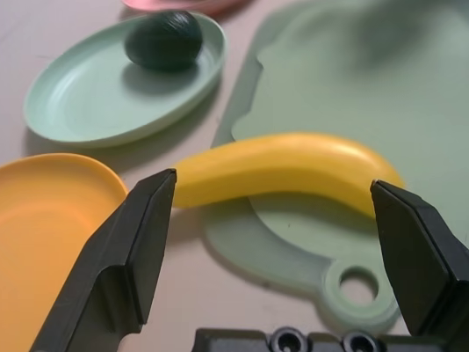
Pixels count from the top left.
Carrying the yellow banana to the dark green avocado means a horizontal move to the left in the frame.
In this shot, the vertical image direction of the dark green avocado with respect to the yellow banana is up.
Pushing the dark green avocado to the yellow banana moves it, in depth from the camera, closer
